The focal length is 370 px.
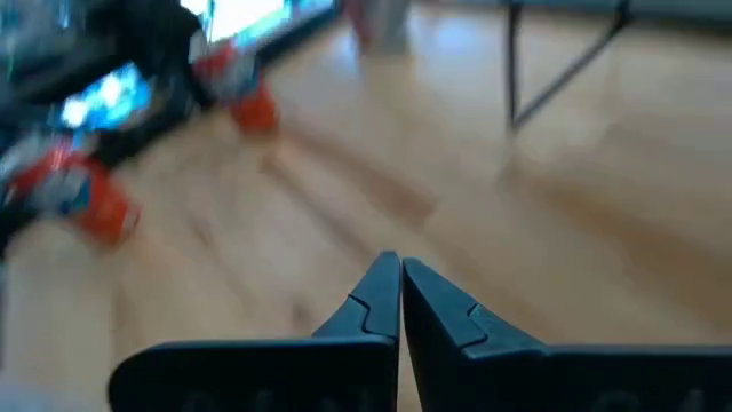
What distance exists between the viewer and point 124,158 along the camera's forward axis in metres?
0.563

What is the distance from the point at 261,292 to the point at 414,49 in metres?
0.398

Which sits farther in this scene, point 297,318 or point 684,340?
point 297,318

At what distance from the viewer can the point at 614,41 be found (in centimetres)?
41.0

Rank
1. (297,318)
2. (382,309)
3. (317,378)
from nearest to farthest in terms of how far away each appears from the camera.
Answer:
(317,378), (382,309), (297,318)

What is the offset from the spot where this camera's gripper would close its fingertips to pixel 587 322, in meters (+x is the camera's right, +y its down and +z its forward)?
(0.125, 0.056, 0.124)

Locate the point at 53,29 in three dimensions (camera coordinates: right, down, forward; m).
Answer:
(-0.726, -0.399, 0.831)

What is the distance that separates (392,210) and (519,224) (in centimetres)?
11.1

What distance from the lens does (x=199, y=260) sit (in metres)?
0.378

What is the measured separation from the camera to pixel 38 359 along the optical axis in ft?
1.150

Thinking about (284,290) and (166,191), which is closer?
(284,290)

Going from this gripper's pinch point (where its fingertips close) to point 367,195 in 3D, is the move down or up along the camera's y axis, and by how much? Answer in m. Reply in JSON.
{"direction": "up", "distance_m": 0.029}

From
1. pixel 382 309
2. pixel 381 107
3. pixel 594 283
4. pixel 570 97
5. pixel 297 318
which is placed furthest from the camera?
pixel 381 107

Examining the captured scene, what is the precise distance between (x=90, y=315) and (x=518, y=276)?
40.8cm

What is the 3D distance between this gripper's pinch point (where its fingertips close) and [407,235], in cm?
21.3

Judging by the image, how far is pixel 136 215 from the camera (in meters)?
0.439

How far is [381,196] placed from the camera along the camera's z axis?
36.0 cm

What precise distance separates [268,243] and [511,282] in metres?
0.227

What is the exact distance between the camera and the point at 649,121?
1.059ft

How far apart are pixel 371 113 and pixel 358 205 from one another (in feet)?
0.493

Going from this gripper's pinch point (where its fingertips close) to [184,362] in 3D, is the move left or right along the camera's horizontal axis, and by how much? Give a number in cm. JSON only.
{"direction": "left", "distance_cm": 2.9}

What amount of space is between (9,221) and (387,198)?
0.547 meters

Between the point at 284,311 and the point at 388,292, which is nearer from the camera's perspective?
the point at 388,292

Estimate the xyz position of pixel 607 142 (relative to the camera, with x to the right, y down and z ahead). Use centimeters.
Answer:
(20.5, -5.5, 32.2)

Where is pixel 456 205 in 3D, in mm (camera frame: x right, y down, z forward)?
(73, 0, 326)

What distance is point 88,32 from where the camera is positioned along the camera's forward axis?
0.816 meters

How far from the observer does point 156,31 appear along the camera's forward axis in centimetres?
50.7
